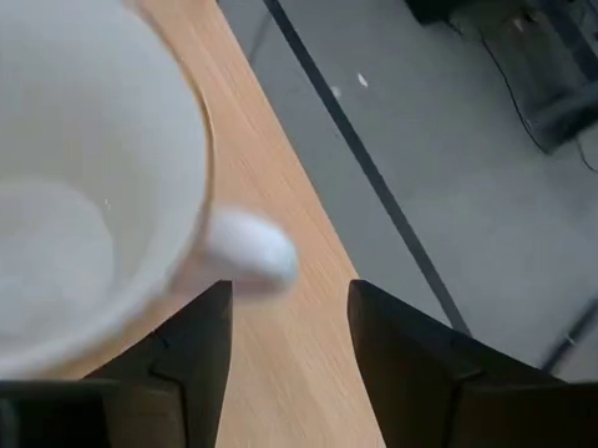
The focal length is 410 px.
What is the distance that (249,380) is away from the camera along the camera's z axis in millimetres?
201

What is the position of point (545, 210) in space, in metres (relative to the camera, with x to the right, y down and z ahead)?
(1.198, -0.064, 2.100)

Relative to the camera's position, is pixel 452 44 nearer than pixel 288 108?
No

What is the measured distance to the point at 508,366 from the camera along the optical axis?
0.220ft

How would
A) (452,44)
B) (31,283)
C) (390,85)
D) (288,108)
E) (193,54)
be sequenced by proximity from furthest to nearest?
(452,44), (390,85), (288,108), (193,54), (31,283)

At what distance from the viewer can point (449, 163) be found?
1.87 meters

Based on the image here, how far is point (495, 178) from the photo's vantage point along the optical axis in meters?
1.99

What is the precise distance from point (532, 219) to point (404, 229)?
0.81 m

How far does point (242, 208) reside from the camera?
0.739 feet

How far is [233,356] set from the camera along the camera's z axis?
200mm

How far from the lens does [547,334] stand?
187.8 cm

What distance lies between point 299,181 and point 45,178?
137 millimetres

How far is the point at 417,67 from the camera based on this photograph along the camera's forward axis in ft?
6.42

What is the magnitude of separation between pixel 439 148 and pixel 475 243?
442mm

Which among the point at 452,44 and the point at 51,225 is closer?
the point at 51,225

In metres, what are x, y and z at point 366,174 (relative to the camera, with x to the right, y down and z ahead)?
(0.263, -0.194, 1.637)

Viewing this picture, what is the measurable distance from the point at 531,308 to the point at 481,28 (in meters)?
1.45

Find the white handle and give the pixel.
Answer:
(251, 247)
